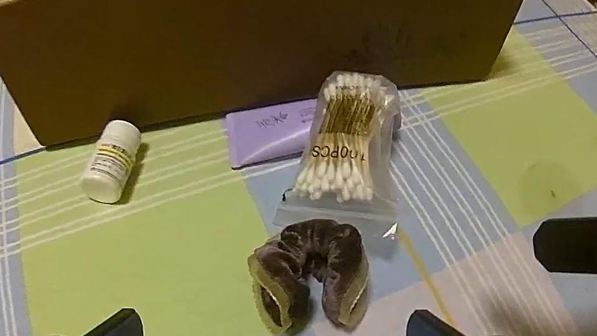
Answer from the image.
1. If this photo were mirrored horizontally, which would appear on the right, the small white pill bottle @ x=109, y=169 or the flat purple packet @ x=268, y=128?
the small white pill bottle
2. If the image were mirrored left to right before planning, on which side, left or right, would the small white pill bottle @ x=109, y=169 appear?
right
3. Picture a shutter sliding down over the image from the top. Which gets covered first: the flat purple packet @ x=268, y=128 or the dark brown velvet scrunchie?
the flat purple packet
